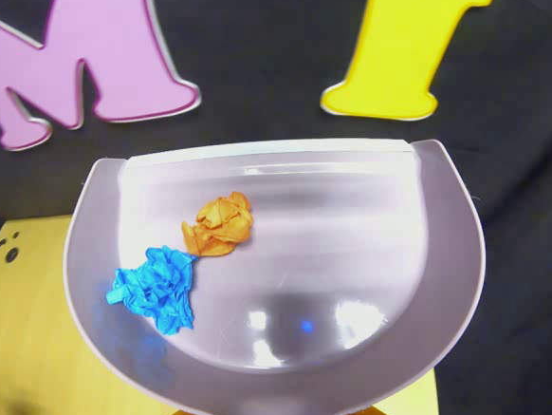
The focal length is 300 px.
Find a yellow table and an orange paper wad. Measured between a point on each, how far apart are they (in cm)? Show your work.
Yellow table: at (37, 359), depth ≈ 43.4 cm
Orange paper wad: at (219, 224), depth ≈ 14.8 cm
Offset in the image plane ≈ 52.4 cm
Depth offset = 43.4 - 14.8 = 28.6 cm
Straight-line distance = √(offset in the image plane² + depth offset²) = √(52.4² + 28.6²) = 59.7 cm
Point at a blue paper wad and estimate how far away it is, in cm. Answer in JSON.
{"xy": [156, 289], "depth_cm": 14.3}
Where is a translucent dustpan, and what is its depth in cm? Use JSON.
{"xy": [322, 284], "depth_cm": 14.2}
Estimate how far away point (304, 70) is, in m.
0.277
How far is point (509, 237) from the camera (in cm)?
43.4
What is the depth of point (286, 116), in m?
0.351
